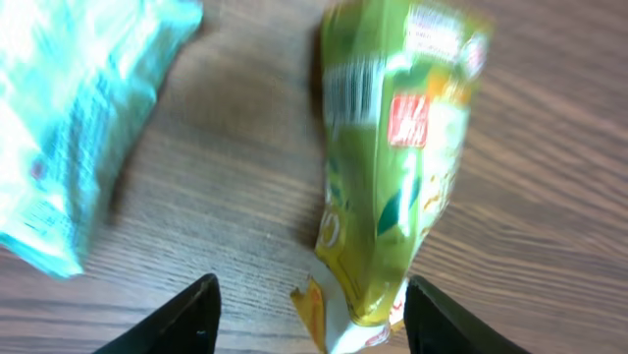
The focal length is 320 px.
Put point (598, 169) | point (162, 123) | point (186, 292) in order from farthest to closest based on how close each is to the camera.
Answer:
point (598, 169)
point (162, 123)
point (186, 292)

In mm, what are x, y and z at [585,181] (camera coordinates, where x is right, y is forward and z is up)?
(158, 182, -3)

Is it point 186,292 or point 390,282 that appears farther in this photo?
point 390,282

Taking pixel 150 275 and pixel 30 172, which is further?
pixel 150 275

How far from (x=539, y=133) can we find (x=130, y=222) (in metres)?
0.215

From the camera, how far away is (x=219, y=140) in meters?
0.148

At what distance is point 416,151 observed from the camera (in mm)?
101

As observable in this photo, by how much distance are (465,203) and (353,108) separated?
10.5 centimetres

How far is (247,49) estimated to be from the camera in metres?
0.141

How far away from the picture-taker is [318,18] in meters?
0.142

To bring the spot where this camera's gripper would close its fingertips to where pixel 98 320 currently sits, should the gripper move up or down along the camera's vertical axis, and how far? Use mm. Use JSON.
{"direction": "down", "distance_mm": 39}

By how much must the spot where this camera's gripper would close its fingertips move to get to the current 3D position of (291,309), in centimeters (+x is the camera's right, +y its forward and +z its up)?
(-1.0, 8.0, -3.9)

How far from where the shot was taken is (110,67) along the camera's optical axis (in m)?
0.111

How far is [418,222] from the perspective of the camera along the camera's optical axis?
0.105 m

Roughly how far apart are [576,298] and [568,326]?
0.021m

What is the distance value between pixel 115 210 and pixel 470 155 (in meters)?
0.180

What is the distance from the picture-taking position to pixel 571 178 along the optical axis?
7.08 inches

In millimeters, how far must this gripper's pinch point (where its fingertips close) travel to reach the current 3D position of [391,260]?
30

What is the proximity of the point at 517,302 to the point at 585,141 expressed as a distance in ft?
0.337

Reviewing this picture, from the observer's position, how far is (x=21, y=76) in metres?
0.100

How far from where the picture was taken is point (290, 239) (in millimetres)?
165

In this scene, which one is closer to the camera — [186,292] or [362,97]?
[186,292]

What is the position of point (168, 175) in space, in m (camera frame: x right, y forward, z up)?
(-0.067, 0.149, 0.000)

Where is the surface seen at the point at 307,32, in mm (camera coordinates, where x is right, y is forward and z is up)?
(-2, 143, 64)

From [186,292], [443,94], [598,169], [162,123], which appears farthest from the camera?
[598,169]

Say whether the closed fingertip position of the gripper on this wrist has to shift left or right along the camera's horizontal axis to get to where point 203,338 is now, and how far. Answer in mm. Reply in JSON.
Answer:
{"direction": "left", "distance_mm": 28}

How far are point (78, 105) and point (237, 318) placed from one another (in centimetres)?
12.6
